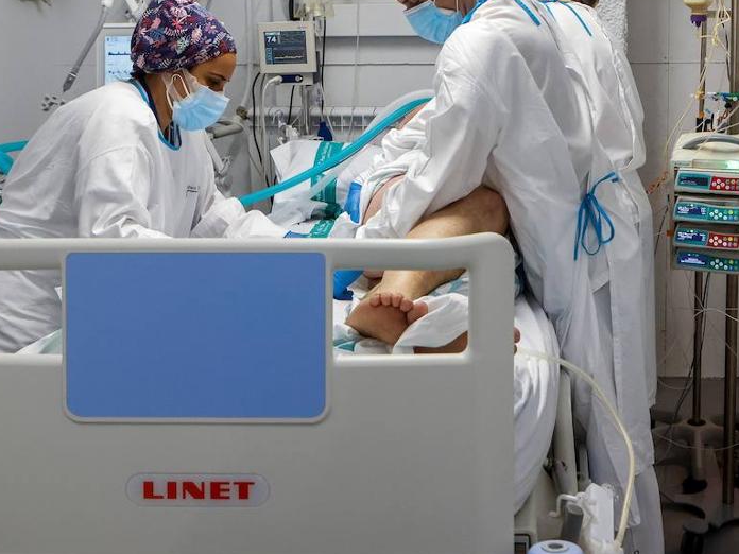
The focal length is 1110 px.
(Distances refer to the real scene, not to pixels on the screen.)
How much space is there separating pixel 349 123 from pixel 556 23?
1.81 m

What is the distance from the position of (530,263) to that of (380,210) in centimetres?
33

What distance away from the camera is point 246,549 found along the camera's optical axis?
149 centimetres

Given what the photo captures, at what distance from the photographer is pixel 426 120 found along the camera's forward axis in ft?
7.67

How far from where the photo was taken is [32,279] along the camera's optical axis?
2.57 meters

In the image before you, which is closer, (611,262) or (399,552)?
(399,552)

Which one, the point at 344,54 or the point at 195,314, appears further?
the point at 344,54

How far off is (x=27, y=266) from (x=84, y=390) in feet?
0.59

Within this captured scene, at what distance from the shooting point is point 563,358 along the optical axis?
221 cm

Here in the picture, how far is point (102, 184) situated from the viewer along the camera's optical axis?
2.27 meters

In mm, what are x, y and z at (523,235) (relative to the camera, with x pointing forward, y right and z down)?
(2215, 311, -84)

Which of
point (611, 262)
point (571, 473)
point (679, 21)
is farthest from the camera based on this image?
point (679, 21)

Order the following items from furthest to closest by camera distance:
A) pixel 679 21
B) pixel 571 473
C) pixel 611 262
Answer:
pixel 679 21 → pixel 611 262 → pixel 571 473

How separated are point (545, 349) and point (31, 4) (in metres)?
2.89

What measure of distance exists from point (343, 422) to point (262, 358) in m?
0.13

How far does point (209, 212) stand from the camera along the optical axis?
284 cm

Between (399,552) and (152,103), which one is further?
(152,103)

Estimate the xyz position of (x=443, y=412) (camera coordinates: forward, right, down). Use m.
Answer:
(1.44, 0.10, 0.18)

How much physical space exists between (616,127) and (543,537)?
3.47 feet

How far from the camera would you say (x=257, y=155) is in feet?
13.9

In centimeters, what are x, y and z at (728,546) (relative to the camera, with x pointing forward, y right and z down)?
(280, 93, 70)

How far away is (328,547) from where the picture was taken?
1.47 metres

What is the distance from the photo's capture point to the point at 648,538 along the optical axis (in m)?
2.23
